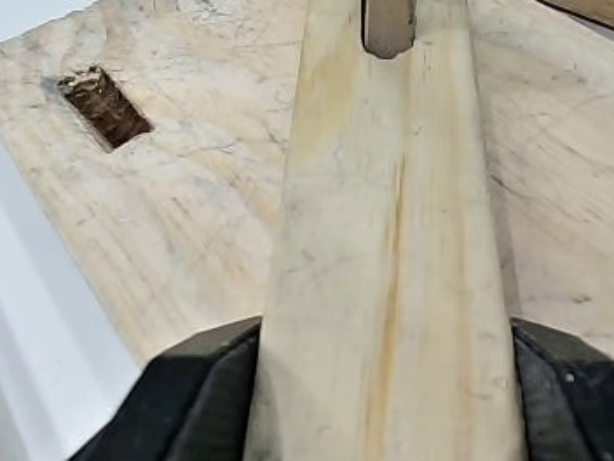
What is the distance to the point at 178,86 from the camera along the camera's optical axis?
0.516 ft

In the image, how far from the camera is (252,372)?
81 mm

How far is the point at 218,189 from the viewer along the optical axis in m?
0.131

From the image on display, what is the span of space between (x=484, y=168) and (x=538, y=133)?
0.038 m

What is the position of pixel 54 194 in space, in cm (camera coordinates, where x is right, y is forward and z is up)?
(-5.7, 13.8, 0.7)

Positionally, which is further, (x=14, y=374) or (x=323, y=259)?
(x=14, y=374)

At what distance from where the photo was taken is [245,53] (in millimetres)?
164

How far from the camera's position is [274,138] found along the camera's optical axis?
0.457 ft

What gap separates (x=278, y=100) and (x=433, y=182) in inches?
2.55

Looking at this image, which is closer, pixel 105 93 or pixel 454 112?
pixel 454 112

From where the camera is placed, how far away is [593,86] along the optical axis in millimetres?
132

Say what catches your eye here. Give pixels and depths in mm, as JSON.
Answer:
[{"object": "slotted wooden crossbar", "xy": [391, 280], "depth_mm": 87}]

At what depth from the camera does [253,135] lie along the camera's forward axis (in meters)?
0.141

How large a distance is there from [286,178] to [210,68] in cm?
7.0

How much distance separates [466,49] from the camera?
0.114 meters

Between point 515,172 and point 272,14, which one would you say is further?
point 272,14

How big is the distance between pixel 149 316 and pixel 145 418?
0.171ft

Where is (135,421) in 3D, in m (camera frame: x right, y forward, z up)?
(-0.020, 0.063, -0.022)
